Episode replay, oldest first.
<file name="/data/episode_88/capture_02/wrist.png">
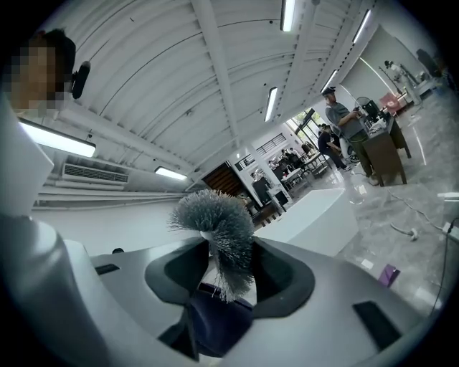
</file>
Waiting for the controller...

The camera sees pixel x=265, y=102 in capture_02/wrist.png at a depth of 2.59 metres.
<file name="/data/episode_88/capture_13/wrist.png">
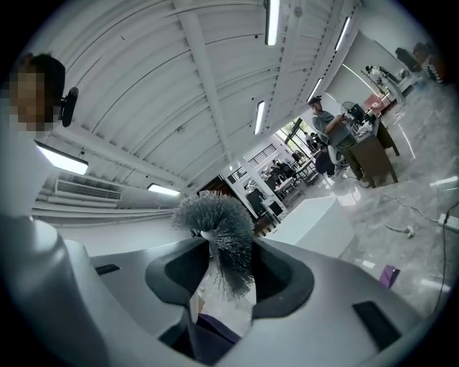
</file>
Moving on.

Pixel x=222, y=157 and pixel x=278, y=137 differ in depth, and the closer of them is pixel x=222, y=157.
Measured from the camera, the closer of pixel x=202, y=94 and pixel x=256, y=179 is pixel x=202, y=94.
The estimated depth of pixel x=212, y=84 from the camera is 1.25 metres.
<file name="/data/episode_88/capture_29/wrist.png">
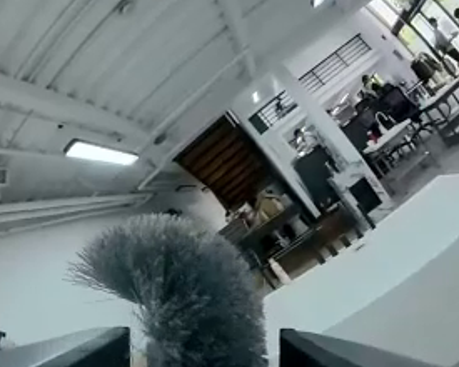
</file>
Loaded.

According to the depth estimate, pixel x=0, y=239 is 2.10 metres from the camera.
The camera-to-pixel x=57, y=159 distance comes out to 2.34 metres.
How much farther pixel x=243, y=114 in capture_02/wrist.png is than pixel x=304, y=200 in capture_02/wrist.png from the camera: 1.17 metres.
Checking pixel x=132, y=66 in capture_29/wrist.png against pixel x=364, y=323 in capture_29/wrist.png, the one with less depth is pixel x=364, y=323 in capture_29/wrist.png.
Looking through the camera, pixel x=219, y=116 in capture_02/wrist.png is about 2.19 metres away.
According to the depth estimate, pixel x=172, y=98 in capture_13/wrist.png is 1.23 metres from the camera.
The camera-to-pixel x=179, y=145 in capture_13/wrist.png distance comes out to 2.09 metres.
